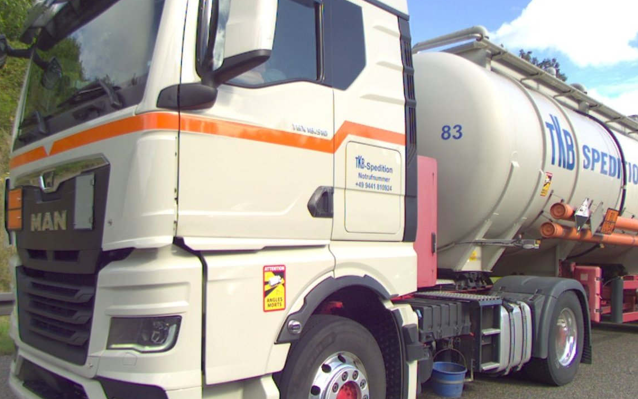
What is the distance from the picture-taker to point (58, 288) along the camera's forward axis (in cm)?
357

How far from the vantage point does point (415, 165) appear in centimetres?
469

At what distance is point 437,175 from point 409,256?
3.65 ft

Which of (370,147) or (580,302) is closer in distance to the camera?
(370,147)

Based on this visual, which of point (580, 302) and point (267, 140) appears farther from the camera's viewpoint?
point (580, 302)

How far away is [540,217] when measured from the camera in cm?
667

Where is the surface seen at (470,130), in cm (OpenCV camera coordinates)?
(145, -64, 566)

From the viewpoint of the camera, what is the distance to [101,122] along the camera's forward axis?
122 inches

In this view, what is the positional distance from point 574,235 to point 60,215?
18.5 feet

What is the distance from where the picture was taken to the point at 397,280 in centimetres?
392

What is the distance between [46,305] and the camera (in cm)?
361

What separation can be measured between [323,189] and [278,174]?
0.35 meters

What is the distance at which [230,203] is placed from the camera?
2.92m

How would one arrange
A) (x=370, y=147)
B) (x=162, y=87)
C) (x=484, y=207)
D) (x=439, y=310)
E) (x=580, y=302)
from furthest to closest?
(x=580, y=302) > (x=484, y=207) > (x=439, y=310) > (x=370, y=147) > (x=162, y=87)

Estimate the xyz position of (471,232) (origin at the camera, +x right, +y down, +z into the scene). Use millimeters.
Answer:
(1558, 340, 5980)

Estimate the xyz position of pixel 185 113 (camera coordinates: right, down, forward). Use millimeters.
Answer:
(-678, -422, 2796)

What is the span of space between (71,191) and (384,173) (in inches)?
81.6

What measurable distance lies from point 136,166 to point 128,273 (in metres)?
0.55

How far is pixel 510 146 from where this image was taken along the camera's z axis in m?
5.67

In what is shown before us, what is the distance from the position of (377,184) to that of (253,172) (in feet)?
3.58

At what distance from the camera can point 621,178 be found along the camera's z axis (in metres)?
7.92

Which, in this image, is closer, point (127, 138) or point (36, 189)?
point (127, 138)

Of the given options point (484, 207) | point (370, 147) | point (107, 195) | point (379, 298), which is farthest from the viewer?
point (484, 207)
